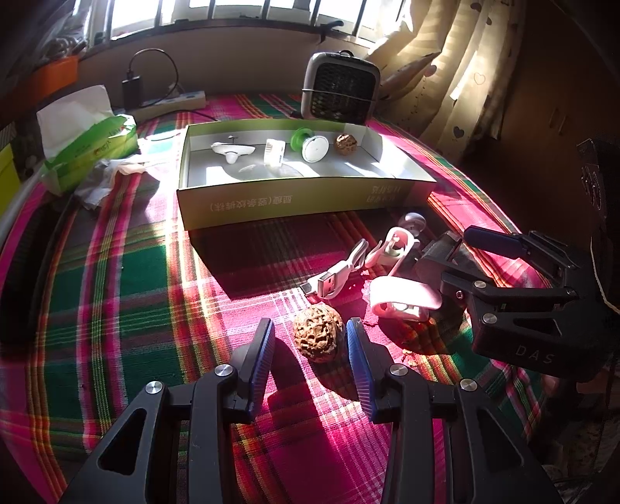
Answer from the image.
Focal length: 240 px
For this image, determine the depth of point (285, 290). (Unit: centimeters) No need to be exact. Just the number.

15

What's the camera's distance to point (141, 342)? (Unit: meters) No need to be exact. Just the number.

0.11

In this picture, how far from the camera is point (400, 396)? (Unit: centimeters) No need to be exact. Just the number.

7

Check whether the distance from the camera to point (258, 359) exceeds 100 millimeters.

no

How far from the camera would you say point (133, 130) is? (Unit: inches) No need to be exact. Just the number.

8

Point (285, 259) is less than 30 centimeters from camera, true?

yes

